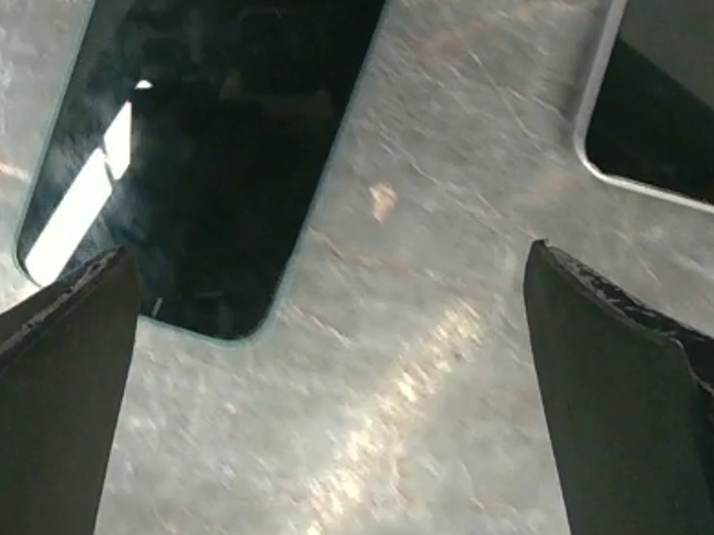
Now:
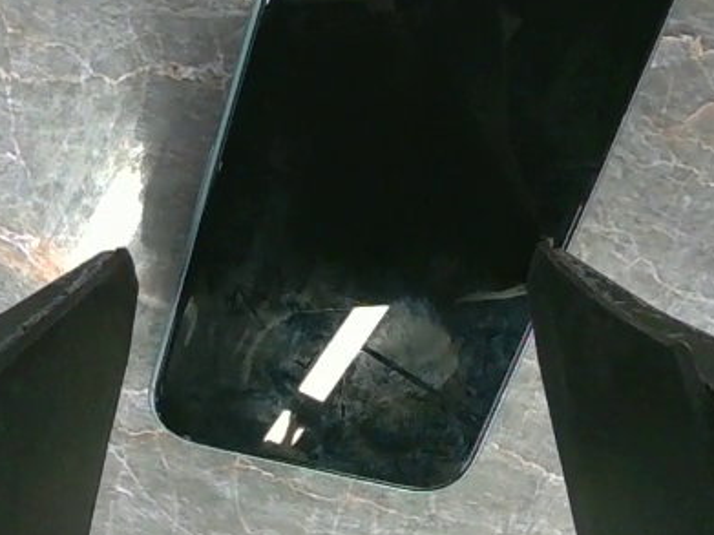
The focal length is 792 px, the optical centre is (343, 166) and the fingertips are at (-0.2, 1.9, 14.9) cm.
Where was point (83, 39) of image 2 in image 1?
out of view
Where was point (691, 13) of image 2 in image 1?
out of view
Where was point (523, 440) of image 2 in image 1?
[319, 306]
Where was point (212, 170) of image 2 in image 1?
[70, 71]
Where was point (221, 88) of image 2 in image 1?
[85, 6]
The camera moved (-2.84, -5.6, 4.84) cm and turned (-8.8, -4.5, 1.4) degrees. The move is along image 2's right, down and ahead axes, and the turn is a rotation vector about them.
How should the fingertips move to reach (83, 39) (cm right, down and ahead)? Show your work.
Same point in image 1: out of view, so can't triangulate
Depth ~ 14.9 cm
Right of the camera = (x - centre x) * depth / focal length = (83 - 343) * 14.9 / 792 = -4.9 cm
Down from the camera = (y - centre y) * depth / focal length = (39 - 166) * 14.9 / 792 = -2.4 cm
From the fingertips = (right, down, depth) - fingertips = (-4.9, -2.4, 14.9) - (-0.2, 1.9, 14.9) = (-4.7, -4.3, 0.0) cm
Would the fingertips close on that exact spot? no
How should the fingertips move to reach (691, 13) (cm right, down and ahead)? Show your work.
Same point in image 1: out of view, so can't triangulate
Depth ~ 14.6 cm
Right of the camera = (x - centre x) * depth / focal length = (691 - 343) * 14.6 / 792 = 6.4 cm
Down from the camera = (y - centre y) * depth / focal length = (13 - 166) * 14.6 / 792 = -2.8 cm
From the fingertips = (right, down, depth) - fingertips = (6.4, -2.8, 14.6) - (-0.2, 1.9, 14.9) = (6.6, -4.7, -0.3) cm
Would the fingertips close on that exact spot? no
